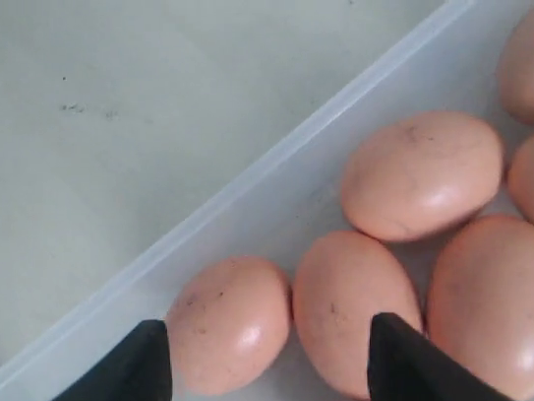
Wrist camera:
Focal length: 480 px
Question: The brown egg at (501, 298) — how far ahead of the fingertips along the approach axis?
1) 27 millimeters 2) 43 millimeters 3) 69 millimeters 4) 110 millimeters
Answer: 1) 27 millimeters

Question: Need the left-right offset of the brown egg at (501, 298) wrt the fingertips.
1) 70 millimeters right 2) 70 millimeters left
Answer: 1) 70 millimeters right

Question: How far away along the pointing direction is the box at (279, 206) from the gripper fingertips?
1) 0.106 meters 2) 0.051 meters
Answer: 1) 0.106 meters

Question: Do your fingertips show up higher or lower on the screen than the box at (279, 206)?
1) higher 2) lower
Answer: 2) lower

